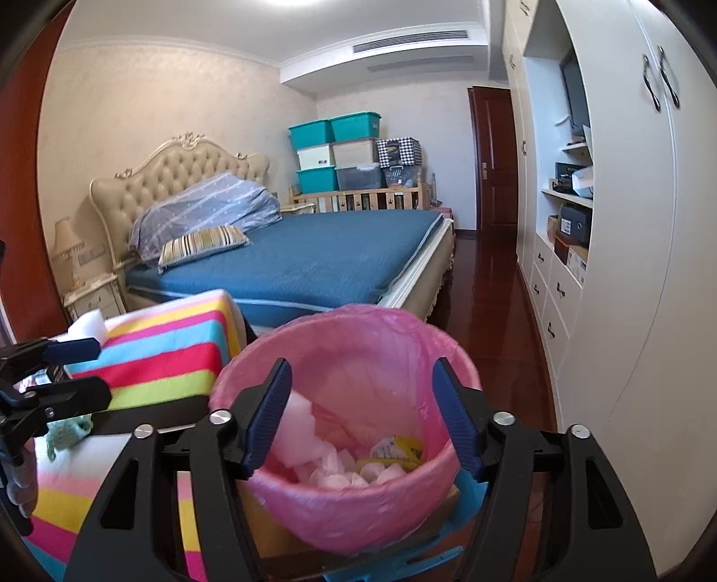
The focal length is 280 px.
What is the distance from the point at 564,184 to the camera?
1.077 meters

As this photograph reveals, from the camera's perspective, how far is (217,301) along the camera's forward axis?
0.466 m

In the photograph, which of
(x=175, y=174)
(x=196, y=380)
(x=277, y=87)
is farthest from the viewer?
(x=277, y=87)

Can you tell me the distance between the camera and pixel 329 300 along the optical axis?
81.7 cm

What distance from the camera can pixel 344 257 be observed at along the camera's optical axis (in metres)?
1.072

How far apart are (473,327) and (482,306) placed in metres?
0.293

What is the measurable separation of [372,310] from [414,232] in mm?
1190

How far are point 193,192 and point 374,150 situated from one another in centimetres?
208.5

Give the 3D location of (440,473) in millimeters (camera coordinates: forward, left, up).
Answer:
(144, -50, -113)

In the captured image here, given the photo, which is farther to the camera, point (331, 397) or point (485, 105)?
point (485, 105)

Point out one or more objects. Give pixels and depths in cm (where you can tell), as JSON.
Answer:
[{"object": "trash bin", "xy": [358, 515], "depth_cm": 12.6}, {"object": "white wardrobe", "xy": [628, 268]}, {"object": "yellow-green wrapper", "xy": [399, 448], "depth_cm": 30.5}, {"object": "white foam block", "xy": [86, 329]}, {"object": "counter", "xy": [169, 358], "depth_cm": 30.9}, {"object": "green patterned cloth", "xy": [68, 432]}]

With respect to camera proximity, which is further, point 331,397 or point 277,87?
point 277,87

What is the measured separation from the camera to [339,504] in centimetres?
12.5

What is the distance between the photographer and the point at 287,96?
3.091 metres

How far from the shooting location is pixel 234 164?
95.97 inches

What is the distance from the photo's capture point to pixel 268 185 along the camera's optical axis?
3055 millimetres

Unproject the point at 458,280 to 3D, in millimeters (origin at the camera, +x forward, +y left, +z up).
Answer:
(2366, -873, 141)

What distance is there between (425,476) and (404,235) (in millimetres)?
1285
